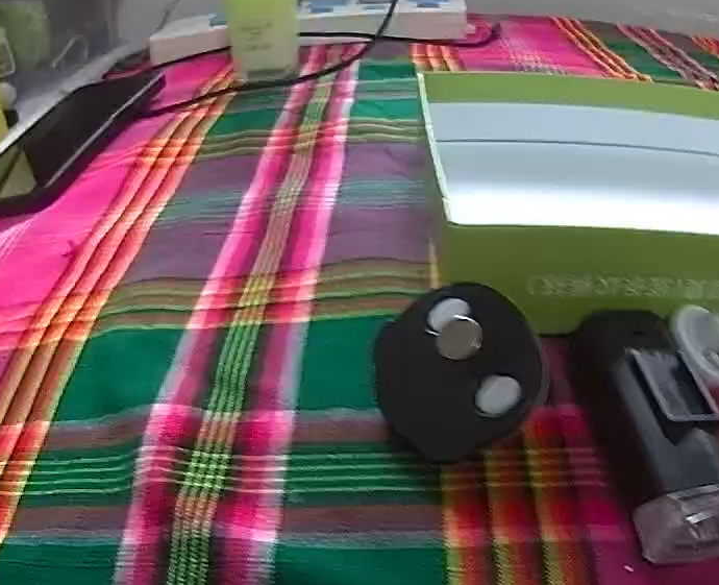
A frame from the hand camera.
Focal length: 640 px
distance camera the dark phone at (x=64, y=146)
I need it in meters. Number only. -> 0.329
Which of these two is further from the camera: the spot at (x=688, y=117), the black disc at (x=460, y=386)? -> spot at (x=688, y=117)
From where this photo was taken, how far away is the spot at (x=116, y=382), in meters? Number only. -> 0.179
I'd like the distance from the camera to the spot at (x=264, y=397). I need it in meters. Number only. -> 0.168
